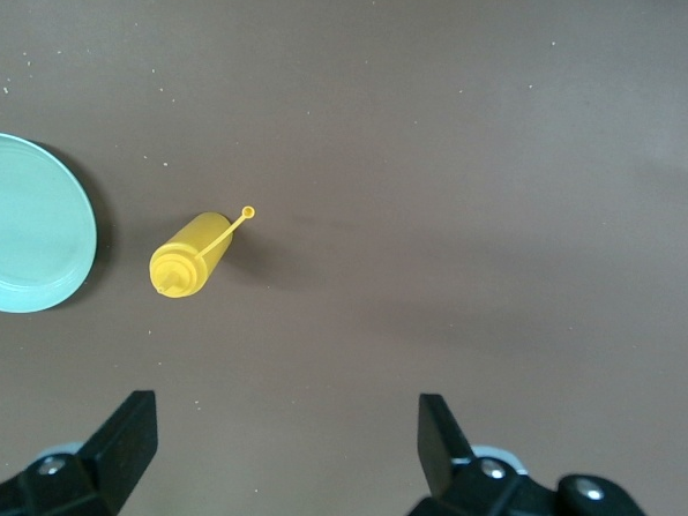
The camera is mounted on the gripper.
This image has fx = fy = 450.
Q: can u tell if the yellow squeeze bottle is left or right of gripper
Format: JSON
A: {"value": "left"}
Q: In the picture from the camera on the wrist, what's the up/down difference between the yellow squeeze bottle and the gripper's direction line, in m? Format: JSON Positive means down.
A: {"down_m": -0.016}
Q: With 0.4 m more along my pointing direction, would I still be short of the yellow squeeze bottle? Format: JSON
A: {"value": false}
